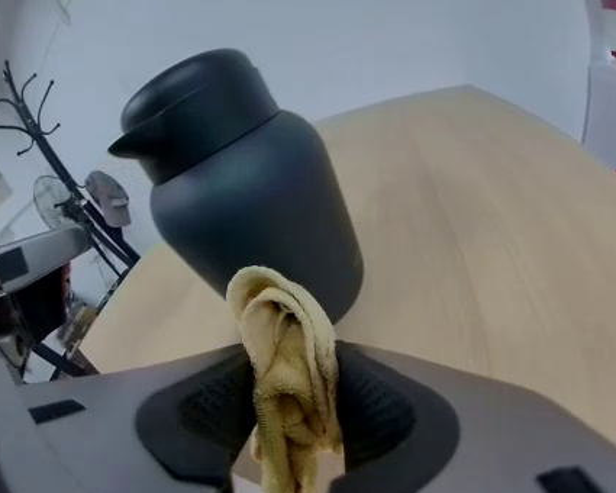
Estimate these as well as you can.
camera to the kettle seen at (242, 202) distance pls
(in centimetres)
around 9.7 cm
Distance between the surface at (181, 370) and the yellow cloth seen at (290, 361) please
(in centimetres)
around 4.6 cm
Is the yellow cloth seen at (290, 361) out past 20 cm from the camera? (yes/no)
no
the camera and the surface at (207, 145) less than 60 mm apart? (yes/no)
no
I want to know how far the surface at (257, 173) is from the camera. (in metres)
around 0.096 m
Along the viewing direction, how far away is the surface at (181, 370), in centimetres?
around 7.0 cm
